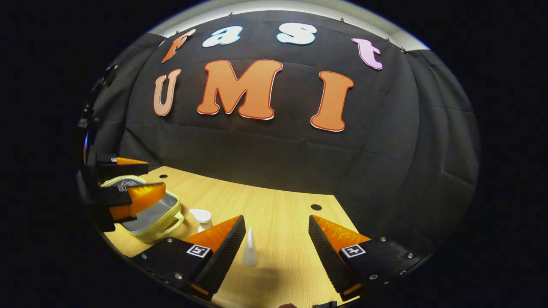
Of the white pump bottle @ x=201, y=217 and the point at x=290, y=115, the one with the larger depth is the point at x=290, y=115.
Of the two, the point at x=276, y=260 and the light wooden table @ x=282, y=201, the one nearest the camera is the point at x=276, y=260.
Relative to the point at x=296, y=102, the point at x=275, y=154 is further back by ninety-nine millimetres.
The scene depth at the point at x=366, y=151 is five hundred seventy-four millimetres.
The segment joining the point at x=296, y=102 and the white pump bottle @ x=201, y=217 has a length of five hundred thirty-nine millimetres.
In the real scene, the point at x=276, y=260 and the light wooden table @ x=282, y=201 are separated by three hundred thirty-four millimetres, point to point.
From the point at x=275, y=154 to the point at x=290, y=115 it is two hundred one millimetres.
The distance from the camera to the point at x=268, y=142 is five hundred eighty-eight millimetres.
